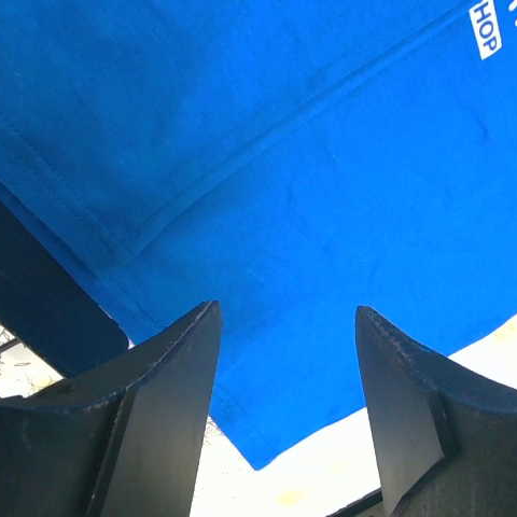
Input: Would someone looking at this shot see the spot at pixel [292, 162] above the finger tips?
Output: yes
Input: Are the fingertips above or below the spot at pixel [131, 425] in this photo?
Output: above
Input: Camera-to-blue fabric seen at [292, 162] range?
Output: 20.6 centimeters
